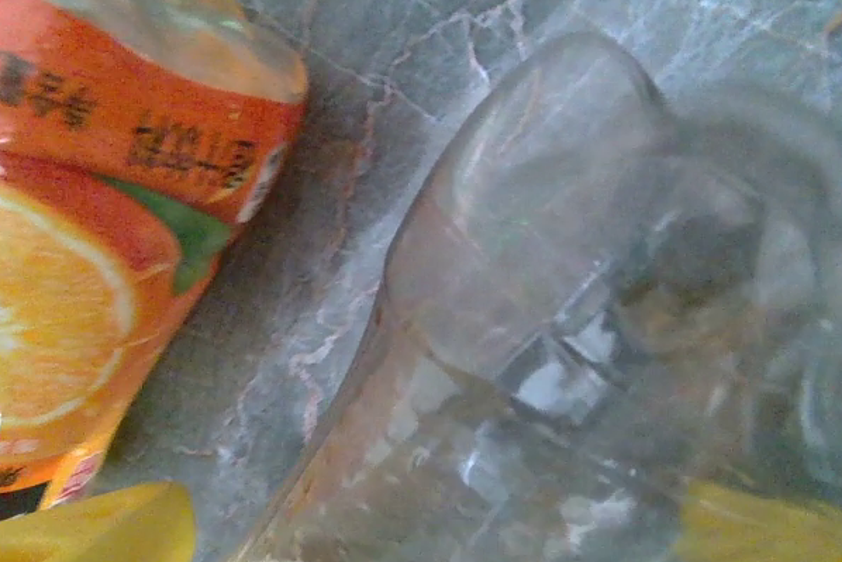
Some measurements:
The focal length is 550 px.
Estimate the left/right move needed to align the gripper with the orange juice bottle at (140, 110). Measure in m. 0.036 m to the left
